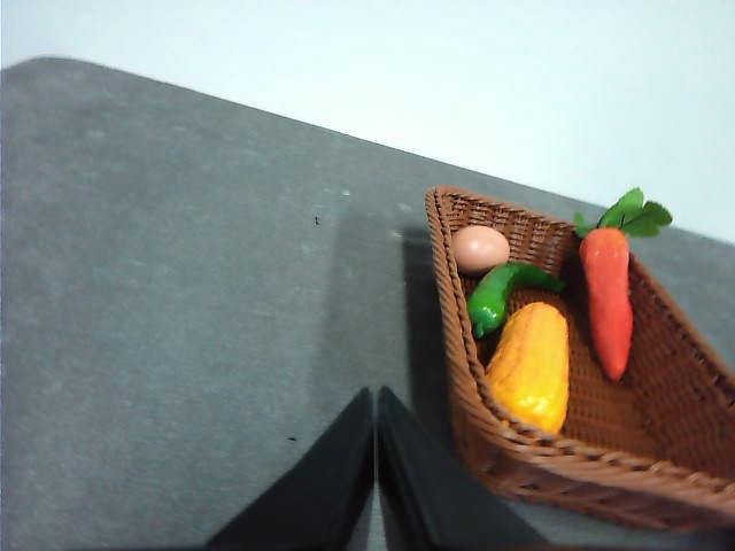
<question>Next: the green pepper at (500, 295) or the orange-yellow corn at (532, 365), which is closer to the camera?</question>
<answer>The orange-yellow corn</answer>
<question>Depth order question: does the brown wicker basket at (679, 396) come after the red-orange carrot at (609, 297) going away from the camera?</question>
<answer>No</answer>
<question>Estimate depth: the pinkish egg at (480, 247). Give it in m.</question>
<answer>Around 0.432 metres</answer>
